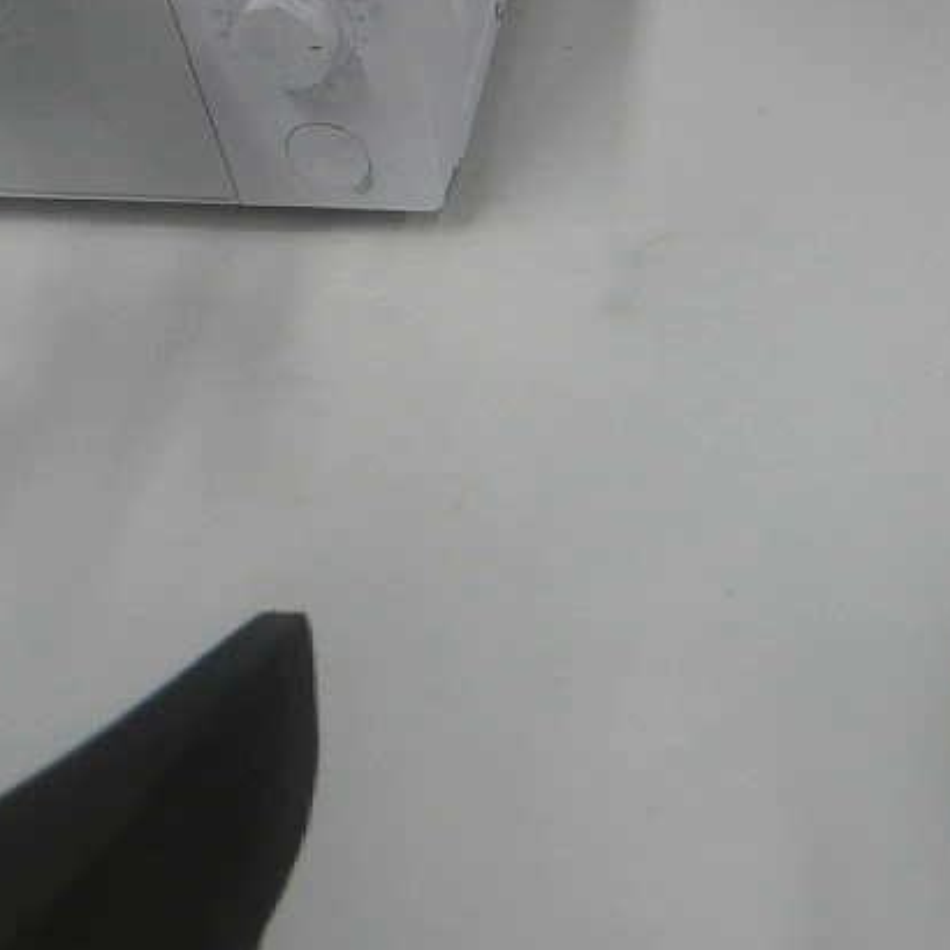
Distance from the claw tips to the round dial near [288, 24] is estimated at 38.5 centimetres.
Aligning the fingers with the microwave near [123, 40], as seen in the wrist camera, takes a vertical move of 3.7 centimetres up.
The microwave is positioned to the gripper's left.
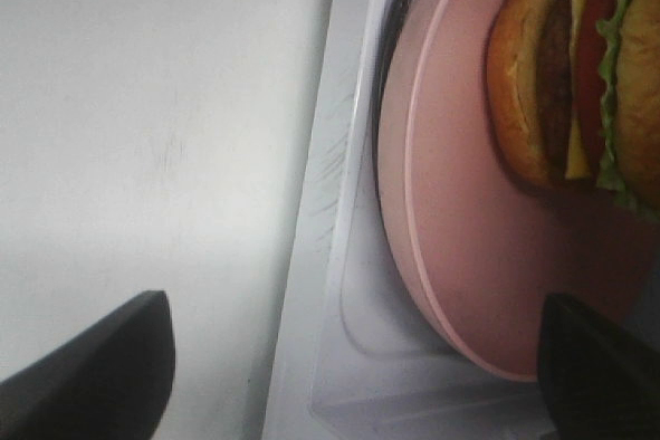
Distance from the claw tips to the pink plate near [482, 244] is estimated at 15.2 centimetres.
